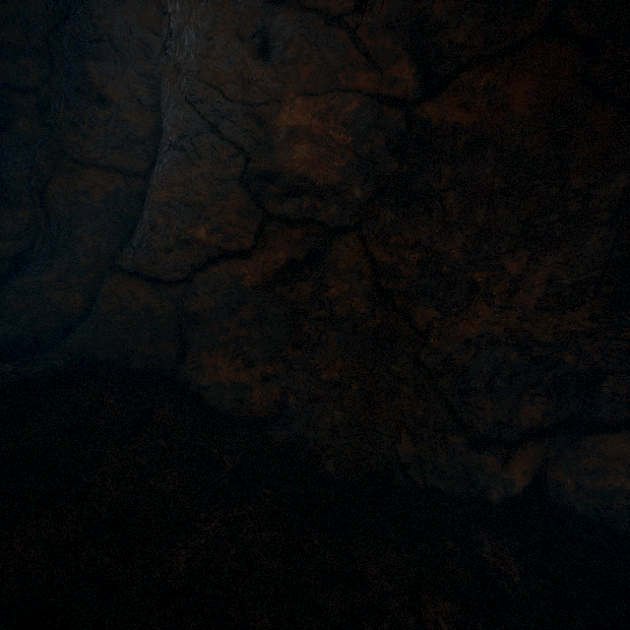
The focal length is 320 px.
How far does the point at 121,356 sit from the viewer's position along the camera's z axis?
11.6 feet

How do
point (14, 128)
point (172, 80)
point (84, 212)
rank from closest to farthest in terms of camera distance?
point (172, 80) < point (84, 212) < point (14, 128)

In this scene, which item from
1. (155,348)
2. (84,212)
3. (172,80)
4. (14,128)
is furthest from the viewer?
(14,128)

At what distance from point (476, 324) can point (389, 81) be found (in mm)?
2968

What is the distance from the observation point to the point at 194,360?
3.85m

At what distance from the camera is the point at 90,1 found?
3.73 metres

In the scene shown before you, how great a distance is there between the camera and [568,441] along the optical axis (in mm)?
3975

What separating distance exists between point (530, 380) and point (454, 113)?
3.18 m

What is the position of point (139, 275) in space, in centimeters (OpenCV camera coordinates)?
(-224, -51, 401)

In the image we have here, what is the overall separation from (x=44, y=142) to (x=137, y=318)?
2851 millimetres

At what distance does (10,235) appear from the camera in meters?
4.54

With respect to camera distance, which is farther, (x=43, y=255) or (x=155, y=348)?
(x=43, y=255)

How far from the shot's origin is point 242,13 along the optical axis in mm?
3381

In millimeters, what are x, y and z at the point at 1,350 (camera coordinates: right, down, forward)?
(-3437, 394, 3453)

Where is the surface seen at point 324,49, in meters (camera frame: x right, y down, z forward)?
(0.10, -2.85, 3.39)

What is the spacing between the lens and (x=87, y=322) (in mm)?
3803

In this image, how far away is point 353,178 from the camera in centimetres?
386

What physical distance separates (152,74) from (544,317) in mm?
5719

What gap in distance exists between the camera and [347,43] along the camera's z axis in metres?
3.32

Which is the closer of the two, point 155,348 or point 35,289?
point 155,348

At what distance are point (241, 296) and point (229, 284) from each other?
21 centimetres

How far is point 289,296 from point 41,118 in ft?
14.5

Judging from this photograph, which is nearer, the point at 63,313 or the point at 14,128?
the point at 63,313
